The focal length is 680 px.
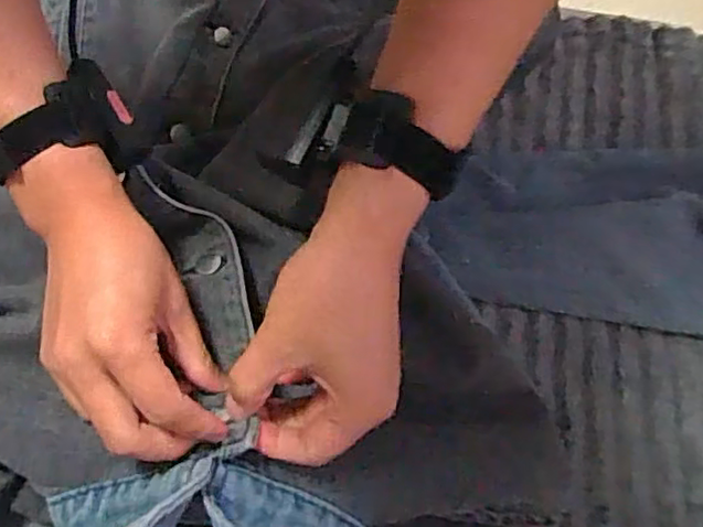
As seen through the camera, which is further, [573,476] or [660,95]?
[660,95]

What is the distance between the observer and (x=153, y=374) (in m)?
0.30

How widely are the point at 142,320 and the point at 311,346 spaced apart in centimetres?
7.8

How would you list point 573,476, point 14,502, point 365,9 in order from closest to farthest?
point 14,502 → point 573,476 → point 365,9

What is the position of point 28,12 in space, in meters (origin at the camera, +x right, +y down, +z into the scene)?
(-0.169, -0.131, 0.316)

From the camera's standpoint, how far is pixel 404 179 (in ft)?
1.02

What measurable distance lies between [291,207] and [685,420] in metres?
0.30

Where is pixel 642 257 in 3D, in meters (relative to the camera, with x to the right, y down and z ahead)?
(0.202, -0.010, 0.553)

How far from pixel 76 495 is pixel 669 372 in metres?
0.40

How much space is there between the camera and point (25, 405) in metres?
0.35

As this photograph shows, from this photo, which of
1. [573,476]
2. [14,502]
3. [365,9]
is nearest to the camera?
[14,502]

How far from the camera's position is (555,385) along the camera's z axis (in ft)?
1.71

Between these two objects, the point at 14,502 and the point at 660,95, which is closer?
the point at 14,502

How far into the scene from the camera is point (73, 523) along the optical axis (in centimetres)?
34.4

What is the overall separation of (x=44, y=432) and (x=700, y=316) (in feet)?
1.45

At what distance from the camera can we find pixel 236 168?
1.470 feet

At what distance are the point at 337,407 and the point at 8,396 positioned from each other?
0.18 m

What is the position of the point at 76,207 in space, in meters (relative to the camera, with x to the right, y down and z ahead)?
(-0.137, -0.027, 0.318)

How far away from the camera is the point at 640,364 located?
1.767 ft

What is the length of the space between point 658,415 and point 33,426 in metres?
0.40

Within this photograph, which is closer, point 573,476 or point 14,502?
point 14,502

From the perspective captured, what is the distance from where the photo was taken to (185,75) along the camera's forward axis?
0.52 m

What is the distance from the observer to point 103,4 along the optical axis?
20.78 inches
